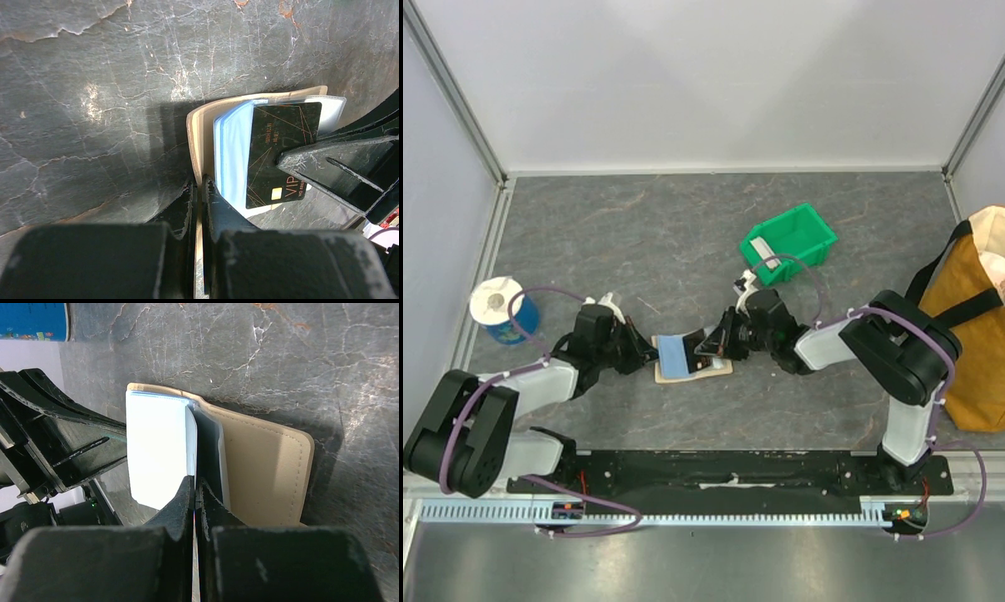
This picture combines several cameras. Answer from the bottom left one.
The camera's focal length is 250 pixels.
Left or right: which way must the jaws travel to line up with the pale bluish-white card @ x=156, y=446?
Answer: left
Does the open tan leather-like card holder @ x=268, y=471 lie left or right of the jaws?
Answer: right
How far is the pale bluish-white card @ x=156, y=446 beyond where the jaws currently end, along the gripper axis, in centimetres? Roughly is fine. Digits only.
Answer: 4
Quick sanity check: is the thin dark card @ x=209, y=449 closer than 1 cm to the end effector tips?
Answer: no
